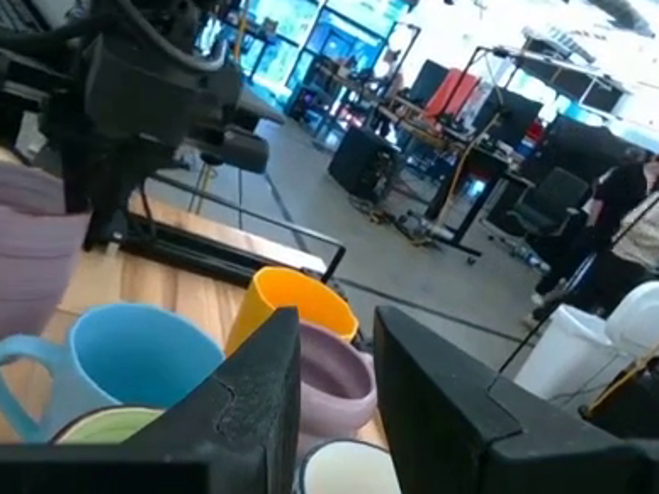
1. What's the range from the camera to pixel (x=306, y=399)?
1.0 feet
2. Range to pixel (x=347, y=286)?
10.4 feet
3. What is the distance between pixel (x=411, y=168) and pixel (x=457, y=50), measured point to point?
4.1 feet
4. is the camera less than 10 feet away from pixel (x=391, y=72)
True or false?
false
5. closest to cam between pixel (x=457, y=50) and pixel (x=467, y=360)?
pixel (x=467, y=360)
